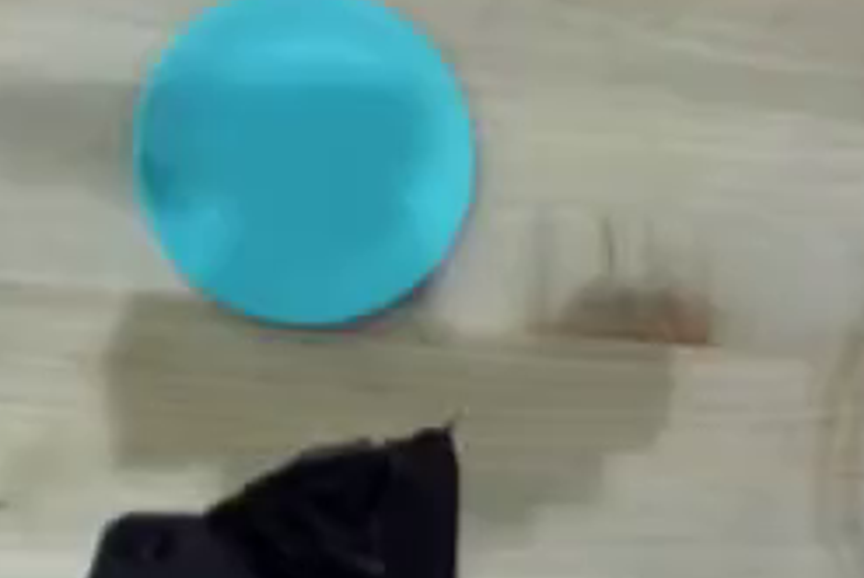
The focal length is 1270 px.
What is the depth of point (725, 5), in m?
0.468
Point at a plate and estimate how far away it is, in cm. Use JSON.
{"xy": [302, 155], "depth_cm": 43.6}
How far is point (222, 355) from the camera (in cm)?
44.1
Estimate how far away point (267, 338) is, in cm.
44.4
